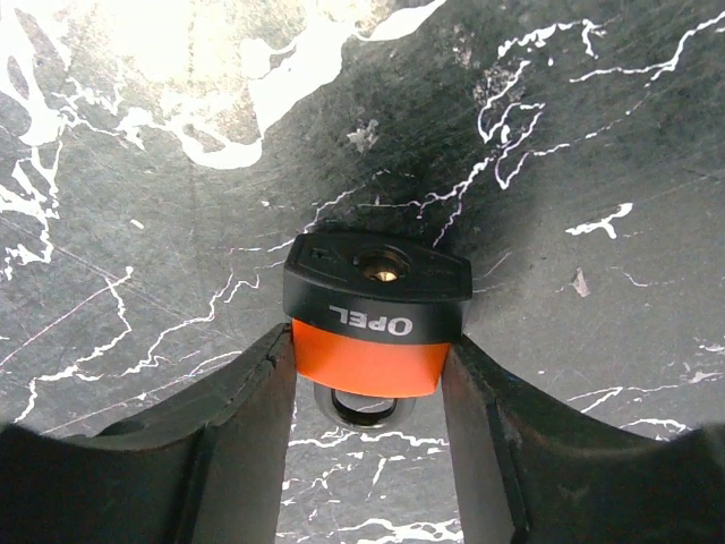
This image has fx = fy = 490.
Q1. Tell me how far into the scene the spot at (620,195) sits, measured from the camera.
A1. 11.7 centimeters

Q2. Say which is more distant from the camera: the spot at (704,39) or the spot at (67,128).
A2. The spot at (67,128)

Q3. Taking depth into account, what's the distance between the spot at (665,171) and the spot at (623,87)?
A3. 2.4 centimeters

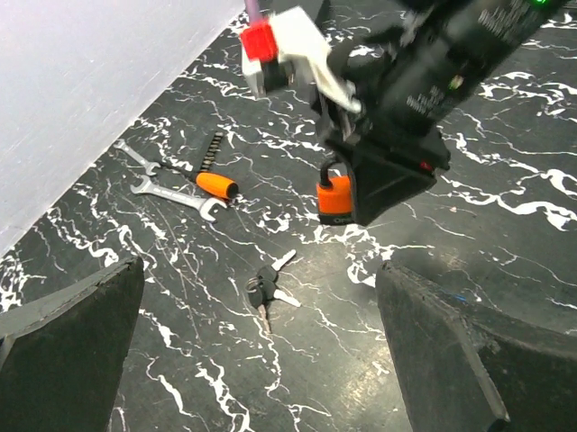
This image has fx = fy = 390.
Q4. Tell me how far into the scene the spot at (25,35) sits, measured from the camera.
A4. 51.1 centimeters

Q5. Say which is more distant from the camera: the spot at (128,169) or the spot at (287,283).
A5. The spot at (128,169)

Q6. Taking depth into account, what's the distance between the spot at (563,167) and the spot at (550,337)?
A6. 40.6 centimeters

